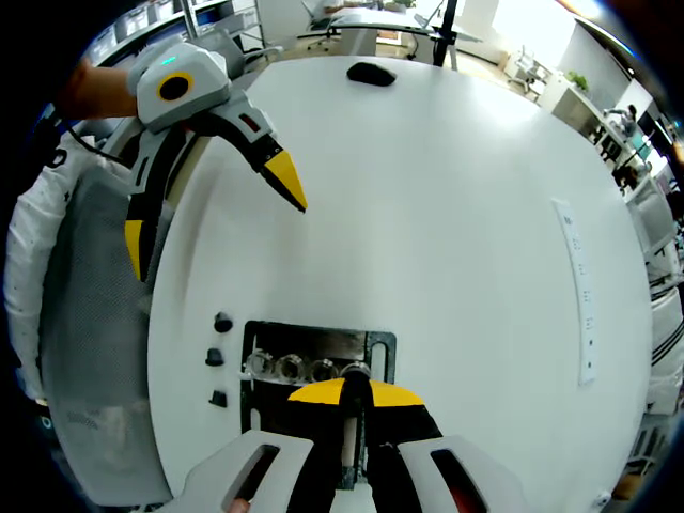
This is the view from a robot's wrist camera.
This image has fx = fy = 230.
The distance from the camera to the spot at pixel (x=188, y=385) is 17.2 cm.
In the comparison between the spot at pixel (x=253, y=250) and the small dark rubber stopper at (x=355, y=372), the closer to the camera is the small dark rubber stopper at (x=355, y=372).
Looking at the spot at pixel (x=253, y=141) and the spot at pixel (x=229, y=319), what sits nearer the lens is the spot at pixel (x=253, y=141).
